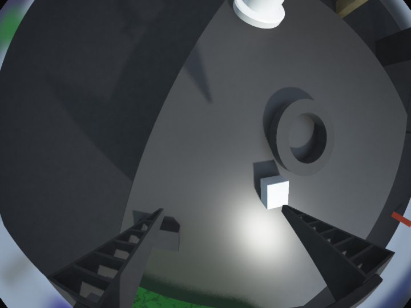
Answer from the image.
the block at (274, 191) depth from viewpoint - 198 mm
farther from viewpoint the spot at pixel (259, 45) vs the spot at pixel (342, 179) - the spot at pixel (342, 179)
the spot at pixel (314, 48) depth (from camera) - 190 mm
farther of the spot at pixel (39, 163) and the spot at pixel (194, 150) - the spot at pixel (39, 163)
